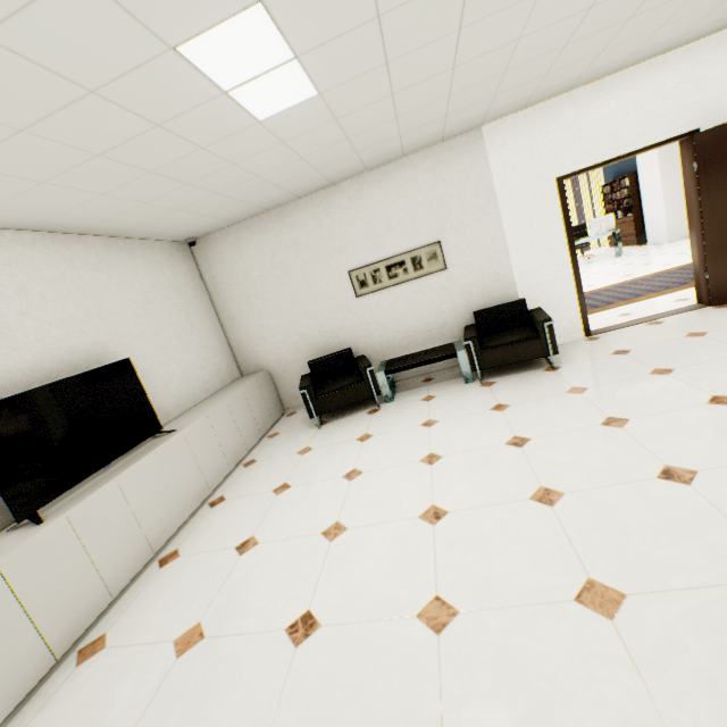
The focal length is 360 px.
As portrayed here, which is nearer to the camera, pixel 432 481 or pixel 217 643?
pixel 217 643

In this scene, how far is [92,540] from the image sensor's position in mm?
2641

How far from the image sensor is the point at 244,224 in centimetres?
534

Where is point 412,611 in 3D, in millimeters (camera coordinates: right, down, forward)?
(256, 1286, 1883)

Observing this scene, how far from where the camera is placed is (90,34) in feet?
5.11

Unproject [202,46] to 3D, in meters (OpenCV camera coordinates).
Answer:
(-0.80, -1.59, 1.82)

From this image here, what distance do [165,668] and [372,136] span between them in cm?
453

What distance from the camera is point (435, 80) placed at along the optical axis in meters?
2.96

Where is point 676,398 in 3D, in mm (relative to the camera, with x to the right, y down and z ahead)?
(2554, 283, 2967)

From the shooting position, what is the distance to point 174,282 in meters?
5.00

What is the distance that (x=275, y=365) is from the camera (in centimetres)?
587

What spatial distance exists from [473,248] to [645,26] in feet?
8.05

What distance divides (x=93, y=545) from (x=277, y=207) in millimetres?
4444

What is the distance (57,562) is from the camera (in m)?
2.40

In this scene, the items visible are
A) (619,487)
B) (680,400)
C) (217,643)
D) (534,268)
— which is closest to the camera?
(217,643)

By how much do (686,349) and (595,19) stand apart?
3.08 meters

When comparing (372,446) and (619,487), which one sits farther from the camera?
(372,446)

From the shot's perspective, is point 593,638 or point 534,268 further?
point 534,268

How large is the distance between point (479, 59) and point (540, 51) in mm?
647

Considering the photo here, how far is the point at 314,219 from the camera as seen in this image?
517cm

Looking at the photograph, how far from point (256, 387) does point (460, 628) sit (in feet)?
13.9

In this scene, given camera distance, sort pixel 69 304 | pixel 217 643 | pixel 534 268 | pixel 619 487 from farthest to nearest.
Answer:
pixel 534 268 → pixel 69 304 → pixel 619 487 → pixel 217 643

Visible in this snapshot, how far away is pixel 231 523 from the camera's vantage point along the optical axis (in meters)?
3.27
